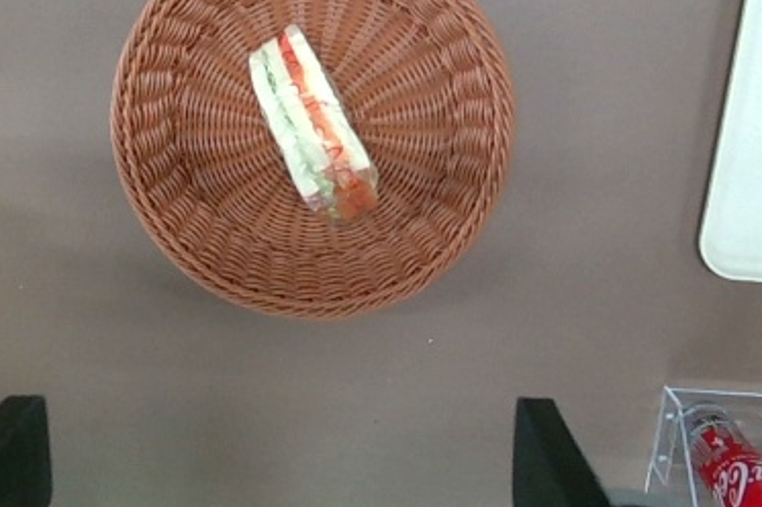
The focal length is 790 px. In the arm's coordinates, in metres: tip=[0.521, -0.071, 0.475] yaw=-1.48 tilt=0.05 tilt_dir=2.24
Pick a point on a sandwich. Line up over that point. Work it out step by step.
Sandwich: pixel (315, 125)
Spot straight below the gripper: (346, 128)
Offset right in the image ≈ -0.021 m
Offset up in the image ≈ 0.002 m
Image right, in the arm's axes = (cos(yaw), sin(yaw)) = (cos(-1.48), sin(-1.48)) = (0.091, -0.996)
Image up, in the arm's axes = (-sin(yaw), cos(yaw)) = (0.996, 0.091)
Move = offset right × image right + offset up × image up = -0.021 × (0.091, -0.996) + 0.002 × (0.996, 0.091) = (0.000, 0.021) m
Target = tip + move = (0.521, -0.071) + (0.000, 0.021) = (0.521, -0.050) m
Distance to move = √(0.000² + 0.021²) = 0.021 m
Lined up before moving (within 0.02 m)? 0.021 ≥ 0.02, so no
